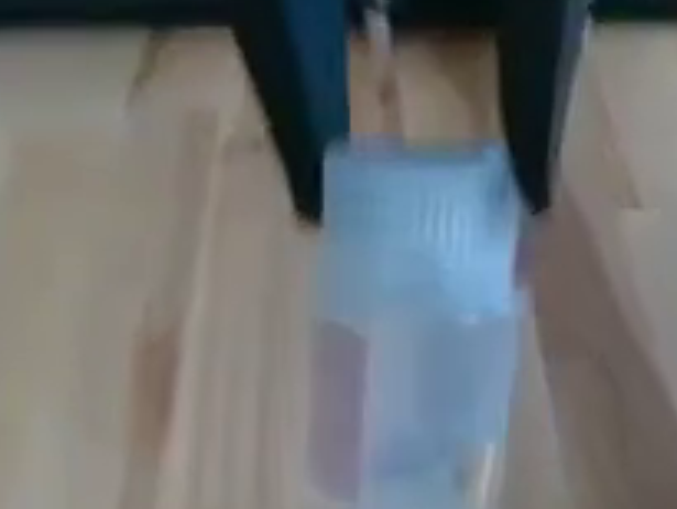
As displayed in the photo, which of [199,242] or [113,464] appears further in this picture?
[199,242]

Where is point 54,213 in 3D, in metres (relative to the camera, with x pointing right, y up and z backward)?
(-0.116, 0.015, -0.469)

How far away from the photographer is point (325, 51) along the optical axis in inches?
6.73

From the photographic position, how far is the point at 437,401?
0.538 ft

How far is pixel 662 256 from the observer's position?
42.9cm

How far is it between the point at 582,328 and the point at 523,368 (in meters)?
0.033

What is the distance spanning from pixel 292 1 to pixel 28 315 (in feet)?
0.920

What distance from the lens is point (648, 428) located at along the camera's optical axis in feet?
1.162

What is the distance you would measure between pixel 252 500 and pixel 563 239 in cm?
17.7

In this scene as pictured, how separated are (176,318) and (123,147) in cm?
12.4

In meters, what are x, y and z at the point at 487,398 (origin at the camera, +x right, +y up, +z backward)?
(0.024, -0.023, -0.169)

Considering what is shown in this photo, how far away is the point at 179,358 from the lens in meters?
0.395

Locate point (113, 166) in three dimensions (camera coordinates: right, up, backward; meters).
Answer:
(-0.096, 0.037, -0.495)

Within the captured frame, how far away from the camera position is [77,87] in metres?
0.551

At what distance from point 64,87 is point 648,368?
0.322m

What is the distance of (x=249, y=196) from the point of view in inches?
18.61

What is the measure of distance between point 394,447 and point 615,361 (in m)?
0.235

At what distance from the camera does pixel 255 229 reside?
45.5 centimetres

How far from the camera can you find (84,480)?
351mm
